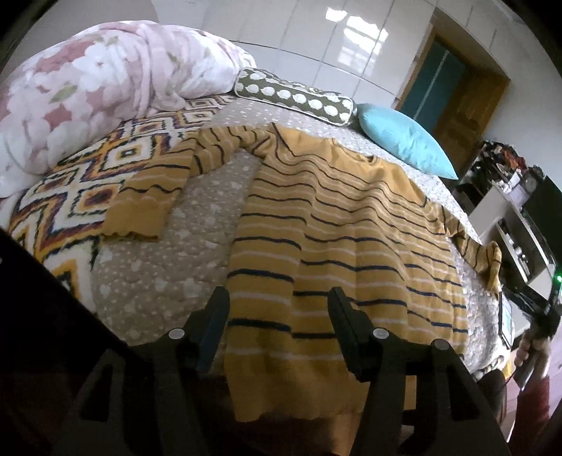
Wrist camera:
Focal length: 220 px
**Question:** Please report how much more distance separates the camera from the spot at pixel [340, 175] than from the spot at pixel [328, 213]. Measure in inches.
**Answer:** 3.1 inches

**Question:** Give me the range from the camera to the spot at pixel [281, 52]. Measure in inches.
**Answer:** 61.3 inches

**Question:** How far apart, point to point, are the spot at pixel [340, 175] and the spot at pixel [203, 242] (inches)?
**Answer:** 11.0 inches

**Question:** What's the straight distance from the spot at pixel [281, 52] over to the spot at pixel [328, 213] (inches)?
**Answer:** 85.5 inches

**Question:** closer to camera: the spot at pixel [431, 106] or the spot at pixel [203, 242]?
**Answer:** the spot at pixel [203, 242]

**Question:** Please report the distance between the lens and the spot at pixel [161, 112]. Measure in inches.
**Answer:** 16.9 inches

